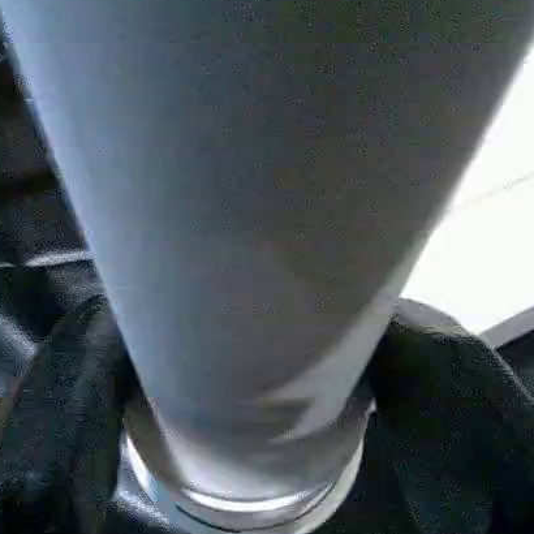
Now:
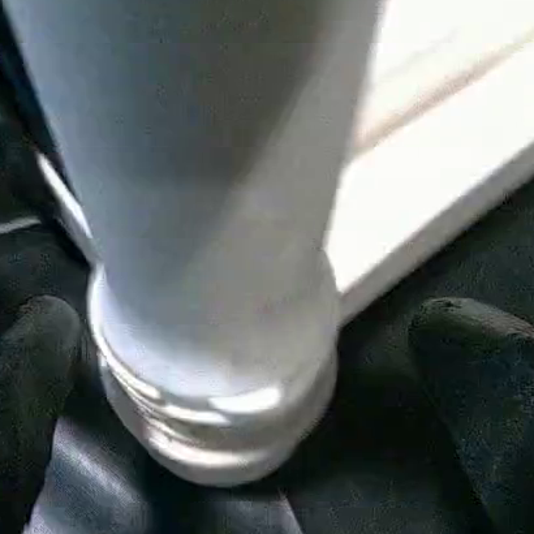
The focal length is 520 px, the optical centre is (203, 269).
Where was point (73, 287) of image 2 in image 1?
hidden
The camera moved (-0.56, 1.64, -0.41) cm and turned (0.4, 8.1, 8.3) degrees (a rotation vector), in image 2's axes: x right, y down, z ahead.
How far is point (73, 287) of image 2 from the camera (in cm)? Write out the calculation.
Same point in image 1: hidden, so can't triangulate
Depth ≈ 16.7 cm
